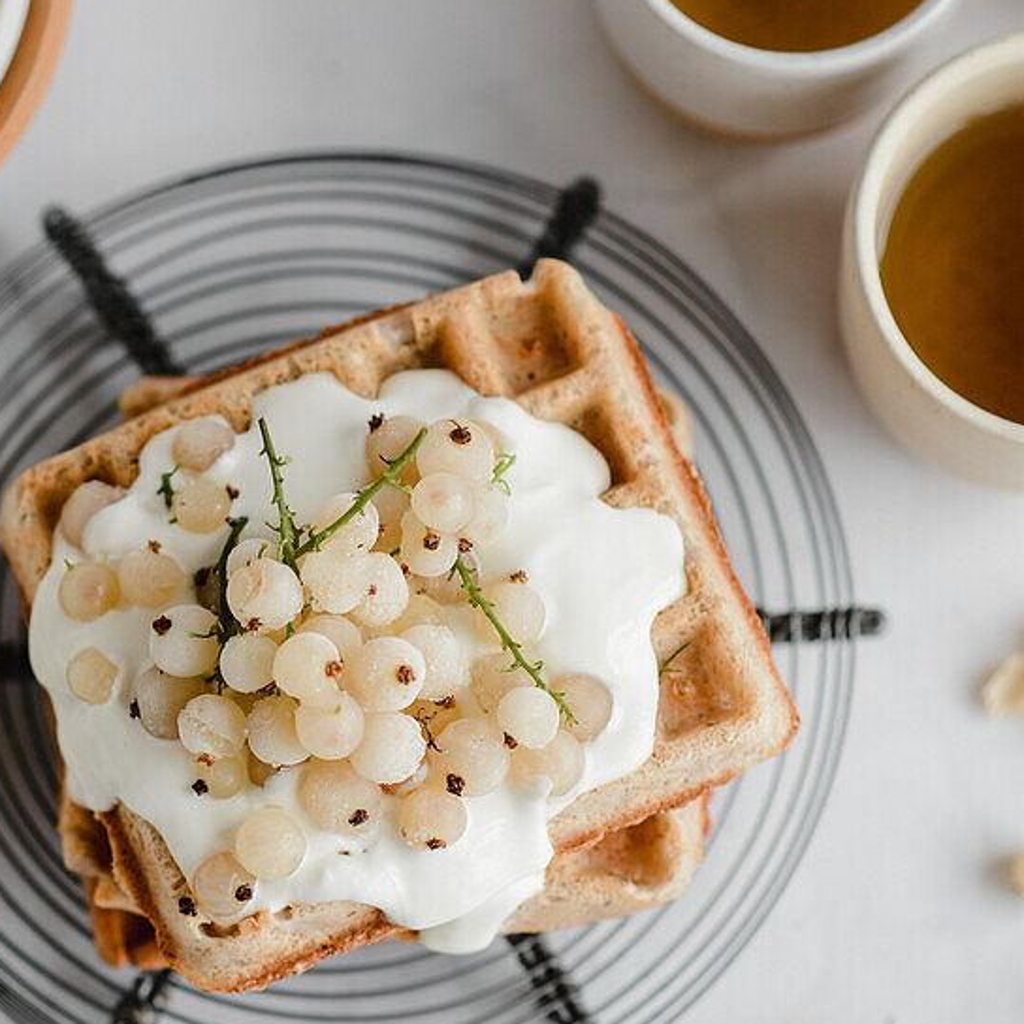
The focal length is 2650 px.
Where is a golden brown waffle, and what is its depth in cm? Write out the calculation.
Pixel: (640, 462)
Endpoints: (76, 866), (667, 432)
Size in the image = sqrt((667 - 76)^2 + (866 - 432)^2) = 733 px
Real size: about 11.3 cm
Depth = focal length * real size / size in the image = 2650 * 11.3 / 733 = 40.9 cm
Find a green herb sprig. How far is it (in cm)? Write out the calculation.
Pixel: (507, 639)
Endpoints: (452, 561), (573, 723)
Size in the image = sqrt((573 - 452)^2 + (723 - 561)^2) = 202 px
Real size: about 2.8 cm
Depth = focal length * real size / size in the image = 2650 * 2.8 / 202 = 36.7 cm
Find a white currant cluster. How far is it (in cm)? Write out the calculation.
Pixel: (341, 650)
Endpoints: (59, 592), (610, 701)
Size in the image = sqrt((610 - 59)^2 + (701 - 592)^2) = 562 px
Real size: about 8.0 cm
Depth = focal length * real size / size in the image = 2650 * 8.0 / 562 = 37.7 cm
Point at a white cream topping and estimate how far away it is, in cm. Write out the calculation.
Pixel: (541, 539)
Endpoints: (55, 718), (682, 582)
Size in the image = sqrt((682 - 55)^2 + (718 - 582)^2) = 642 px
Real size: about 9.5 cm
Depth = focal length * real size / size in the image = 2650 * 9.5 / 642 = 39.2 cm
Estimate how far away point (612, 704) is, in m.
0.388
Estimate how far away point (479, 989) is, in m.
0.475
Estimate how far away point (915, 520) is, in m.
0.479
